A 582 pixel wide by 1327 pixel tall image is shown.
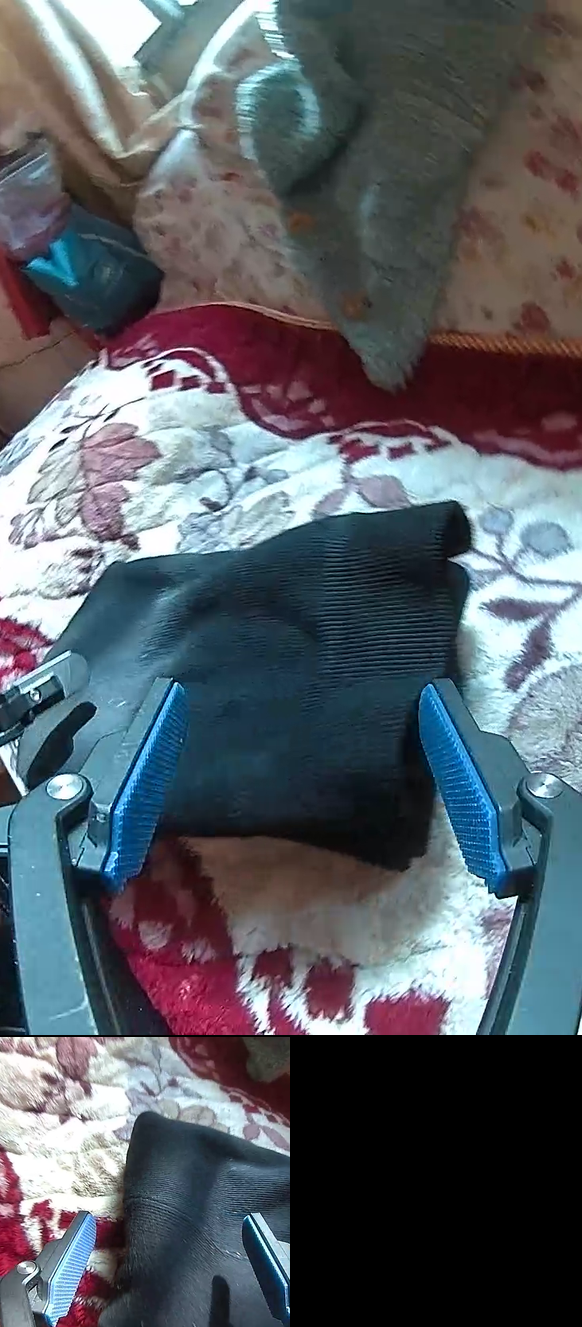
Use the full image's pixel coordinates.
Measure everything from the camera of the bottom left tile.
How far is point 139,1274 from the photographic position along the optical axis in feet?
0.380

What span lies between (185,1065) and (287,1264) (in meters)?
0.359

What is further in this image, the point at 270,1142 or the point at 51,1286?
the point at 270,1142

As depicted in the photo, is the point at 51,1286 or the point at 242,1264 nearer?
the point at 51,1286

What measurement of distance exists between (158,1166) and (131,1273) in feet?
0.213

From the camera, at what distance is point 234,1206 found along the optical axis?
0.552 ft

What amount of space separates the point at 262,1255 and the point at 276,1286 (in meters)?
0.017

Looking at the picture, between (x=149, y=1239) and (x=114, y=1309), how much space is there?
0.129 feet

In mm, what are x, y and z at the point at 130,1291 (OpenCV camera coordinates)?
(-7, 51, 115)

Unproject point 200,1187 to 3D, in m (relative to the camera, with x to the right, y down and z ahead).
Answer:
(0.034, 0.004, 0.158)

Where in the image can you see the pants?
(240, 1237)

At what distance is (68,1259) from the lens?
9.1cm

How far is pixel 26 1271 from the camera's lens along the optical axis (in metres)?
0.079

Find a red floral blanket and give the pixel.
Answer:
[9, 1079]

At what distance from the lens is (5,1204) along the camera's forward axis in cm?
20.4

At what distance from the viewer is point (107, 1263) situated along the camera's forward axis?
0.182 m

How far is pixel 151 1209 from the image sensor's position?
13.2 cm

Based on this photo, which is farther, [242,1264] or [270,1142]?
[270,1142]

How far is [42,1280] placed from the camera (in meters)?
0.077
